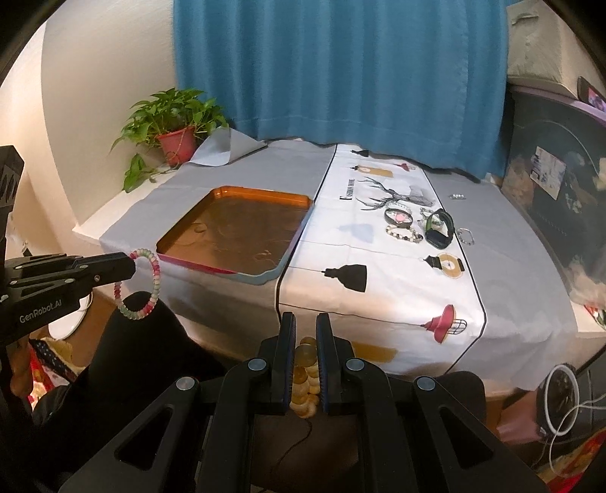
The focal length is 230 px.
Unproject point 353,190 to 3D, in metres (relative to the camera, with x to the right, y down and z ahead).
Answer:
(0.121, -0.161, 0.548)

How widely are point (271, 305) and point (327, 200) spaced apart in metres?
0.278

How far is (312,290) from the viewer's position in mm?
321

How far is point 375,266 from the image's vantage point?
0.354 metres

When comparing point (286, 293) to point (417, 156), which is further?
point (417, 156)

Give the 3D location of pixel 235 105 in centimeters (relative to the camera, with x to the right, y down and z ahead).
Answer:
(-25.7, -56.8, 71.9)

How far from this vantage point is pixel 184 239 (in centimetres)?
41.1

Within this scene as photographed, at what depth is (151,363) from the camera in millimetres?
265

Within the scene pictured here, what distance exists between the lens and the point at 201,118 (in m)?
0.566

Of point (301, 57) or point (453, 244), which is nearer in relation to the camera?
point (453, 244)

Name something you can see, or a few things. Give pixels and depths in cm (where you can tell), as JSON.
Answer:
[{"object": "yellow bracelet", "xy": [305, 374]}, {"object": "tray", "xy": [242, 201], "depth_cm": 51.1}]

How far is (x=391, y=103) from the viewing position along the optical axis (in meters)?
0.589

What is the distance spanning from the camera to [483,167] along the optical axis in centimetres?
60.0

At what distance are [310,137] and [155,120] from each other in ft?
1.865

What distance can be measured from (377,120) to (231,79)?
557 mm

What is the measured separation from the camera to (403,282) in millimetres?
327

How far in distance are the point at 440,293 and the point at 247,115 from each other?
0.867 metres
